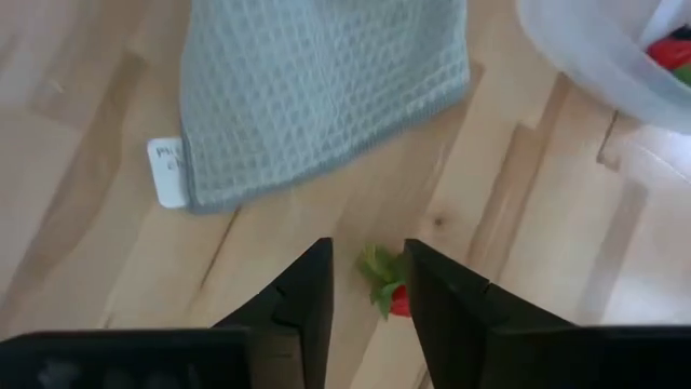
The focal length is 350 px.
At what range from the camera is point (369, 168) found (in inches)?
7.70

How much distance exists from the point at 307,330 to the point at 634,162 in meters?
0.25

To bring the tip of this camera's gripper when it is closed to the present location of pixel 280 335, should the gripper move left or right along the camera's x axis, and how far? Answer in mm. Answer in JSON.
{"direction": "left", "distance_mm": 18}

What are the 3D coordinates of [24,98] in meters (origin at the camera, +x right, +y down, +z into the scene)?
(-0.173, -0.052, 0.189)

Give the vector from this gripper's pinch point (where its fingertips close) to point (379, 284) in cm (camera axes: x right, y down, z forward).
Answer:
(1.0, 3.2, 8.9)

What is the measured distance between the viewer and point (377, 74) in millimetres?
190

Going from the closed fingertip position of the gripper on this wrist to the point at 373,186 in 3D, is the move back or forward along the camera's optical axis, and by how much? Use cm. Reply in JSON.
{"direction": "forward", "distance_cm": 8.7}

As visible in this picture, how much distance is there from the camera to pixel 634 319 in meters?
0.22

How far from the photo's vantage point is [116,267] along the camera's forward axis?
197 mm

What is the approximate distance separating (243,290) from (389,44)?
161 mm

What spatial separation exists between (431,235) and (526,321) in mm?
141

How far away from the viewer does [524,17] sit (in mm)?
206

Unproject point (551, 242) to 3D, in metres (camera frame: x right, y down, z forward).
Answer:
(0.125, 0.029, 0.210)

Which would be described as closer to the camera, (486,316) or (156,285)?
(486,316)

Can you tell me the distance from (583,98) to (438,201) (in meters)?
0.11

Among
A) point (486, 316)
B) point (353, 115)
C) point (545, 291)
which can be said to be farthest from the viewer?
point (545, 291)

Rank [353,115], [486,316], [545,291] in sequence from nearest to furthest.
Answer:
[486,316], [353,115], [545,291]

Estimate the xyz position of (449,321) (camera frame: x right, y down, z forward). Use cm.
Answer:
(2.3, 2.7, 7.5)

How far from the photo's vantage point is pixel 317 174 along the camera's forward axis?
0.20m

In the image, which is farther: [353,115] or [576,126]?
[576,126]

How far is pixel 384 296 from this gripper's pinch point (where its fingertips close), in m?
0.10

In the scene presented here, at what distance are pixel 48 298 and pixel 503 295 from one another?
0.770 feet

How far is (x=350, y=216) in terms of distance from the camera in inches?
7.83

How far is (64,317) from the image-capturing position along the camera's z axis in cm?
19.5

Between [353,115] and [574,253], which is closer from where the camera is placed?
[353,115]

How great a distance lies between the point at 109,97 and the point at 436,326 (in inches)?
7.99

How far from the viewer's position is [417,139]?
19.9 centimetres
